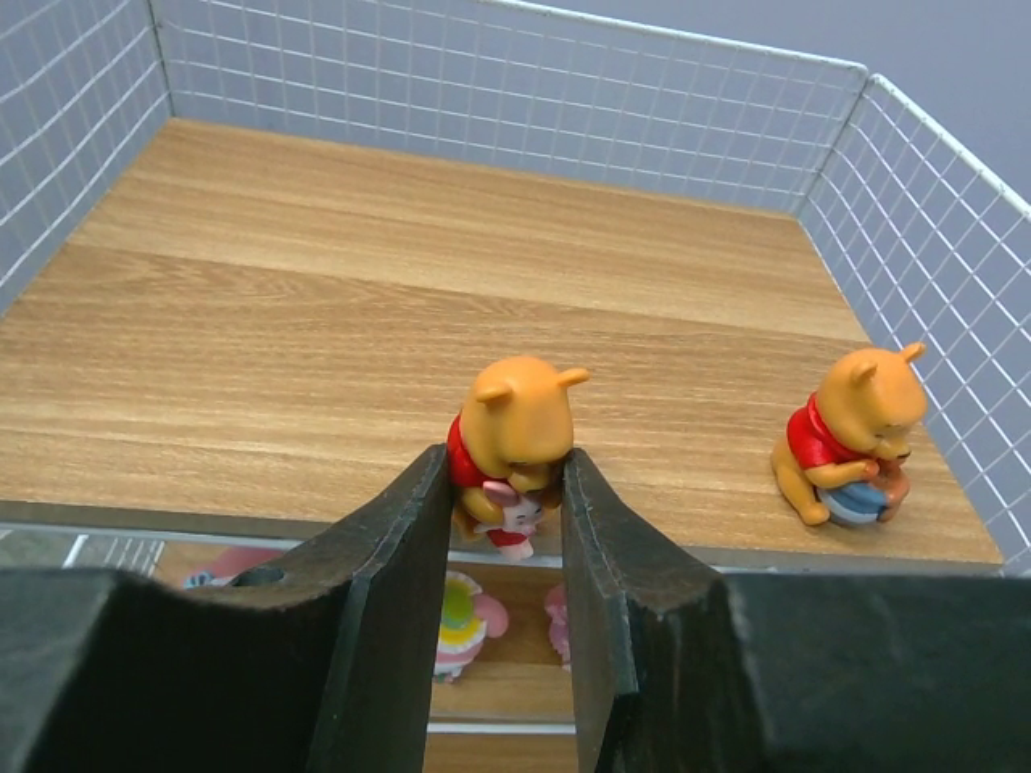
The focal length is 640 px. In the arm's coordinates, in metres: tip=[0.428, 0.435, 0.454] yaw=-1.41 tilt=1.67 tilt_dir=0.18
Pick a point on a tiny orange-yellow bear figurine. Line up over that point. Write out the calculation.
Tiny orange-yellow bear figurine: pixel (843, 450)
Going straight down, the gripper lands at: (505, 461)
Offset right in the image ≈ 0.087 m
Offset up in the image ≈ 0.011 m
Image right, in the arm's axes = (cos(yaw), sin(yaw)) = (cos(-1.41), sin(-1.41)) = (0.160, -0.987)
Image up, in the arm's axes = (-sin(yaw), cos(yaw)) = (0.987, 0.160)
Move = offset right × image right + offset up × image up = 0.087 × (0.160, -0.987) + 0.011 × (0.987, 0.160) = (0.025, -0.084) m
Goal = tip + move = (0.428, 0.435) + (0.025, -0.084) = (0.453, 0.351) m
Length of the move = √(0.025² + (-0.084)²) = 0.088 m
Already lined up (within 0.02 m)? 0.088 ≥ 0.02, so no
